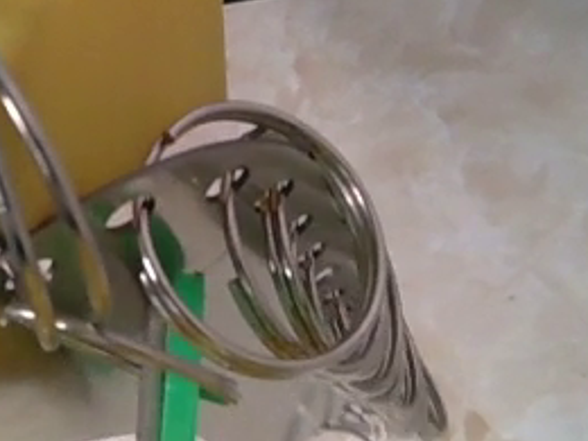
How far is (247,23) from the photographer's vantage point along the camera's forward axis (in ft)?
1.622

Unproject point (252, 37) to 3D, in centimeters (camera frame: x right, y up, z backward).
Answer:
(-2.3, 10.0, -48.4)

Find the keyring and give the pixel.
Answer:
[277, 240]

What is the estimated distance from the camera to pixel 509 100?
374 mm

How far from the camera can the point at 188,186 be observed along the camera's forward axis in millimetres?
78

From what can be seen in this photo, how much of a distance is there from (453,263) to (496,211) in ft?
0.085

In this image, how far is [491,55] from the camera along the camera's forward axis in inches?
15.55

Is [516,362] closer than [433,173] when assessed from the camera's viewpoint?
Yes

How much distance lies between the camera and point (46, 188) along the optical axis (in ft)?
0.197

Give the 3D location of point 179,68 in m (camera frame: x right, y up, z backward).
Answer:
(-0.010, 0.013, -0.075)

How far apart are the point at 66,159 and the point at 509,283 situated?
0.278m

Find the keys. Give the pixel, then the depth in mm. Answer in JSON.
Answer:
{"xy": [170, 399], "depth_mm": 71}

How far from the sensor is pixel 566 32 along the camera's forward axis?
1.256ft

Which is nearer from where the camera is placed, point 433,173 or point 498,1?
point 433,173

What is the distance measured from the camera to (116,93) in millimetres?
66

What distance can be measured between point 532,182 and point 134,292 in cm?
29.3

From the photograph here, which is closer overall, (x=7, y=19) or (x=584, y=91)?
(x=7, y=19)

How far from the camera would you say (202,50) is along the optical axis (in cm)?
7.8

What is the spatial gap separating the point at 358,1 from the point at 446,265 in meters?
0.177
